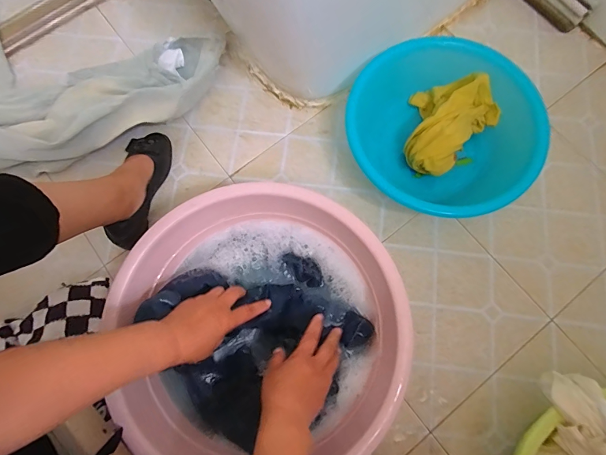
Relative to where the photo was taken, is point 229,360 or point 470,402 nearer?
point 229,360

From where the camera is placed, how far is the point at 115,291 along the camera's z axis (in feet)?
1.643

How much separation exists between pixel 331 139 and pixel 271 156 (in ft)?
0.444

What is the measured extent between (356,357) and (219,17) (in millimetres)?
835

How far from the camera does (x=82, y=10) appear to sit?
33.39 inches

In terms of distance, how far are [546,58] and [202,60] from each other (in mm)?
769

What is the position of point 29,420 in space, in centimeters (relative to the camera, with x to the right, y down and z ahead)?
(-22.7, 16.0, 29.3)

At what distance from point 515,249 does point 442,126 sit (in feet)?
0.909

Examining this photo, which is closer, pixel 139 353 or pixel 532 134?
pixel 139 353

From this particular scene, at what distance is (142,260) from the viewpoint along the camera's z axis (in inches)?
20.32

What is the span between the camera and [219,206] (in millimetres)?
543

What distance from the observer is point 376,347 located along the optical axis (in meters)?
0.525

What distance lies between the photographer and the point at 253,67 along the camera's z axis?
81.1 cm

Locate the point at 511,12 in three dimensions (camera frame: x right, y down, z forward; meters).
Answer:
(0.490, -0.506, 0.829)

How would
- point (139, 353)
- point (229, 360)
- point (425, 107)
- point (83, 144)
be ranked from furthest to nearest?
1. point (425, 107)
2. point (83, 144)
3. point (229, 360)
4. point (139, 353)

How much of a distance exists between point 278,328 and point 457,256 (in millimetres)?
373

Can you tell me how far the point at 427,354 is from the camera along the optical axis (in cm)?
63.9

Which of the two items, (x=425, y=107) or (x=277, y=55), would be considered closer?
(x=277, y=55)

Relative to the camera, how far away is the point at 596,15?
0.788 meters

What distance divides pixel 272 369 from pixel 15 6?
105.4 centimetres

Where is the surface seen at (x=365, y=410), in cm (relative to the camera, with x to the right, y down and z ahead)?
(8.5, 24.9, 48.0)

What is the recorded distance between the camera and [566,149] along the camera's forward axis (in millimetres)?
748

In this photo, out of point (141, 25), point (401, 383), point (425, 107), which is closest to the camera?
point (401, 383)
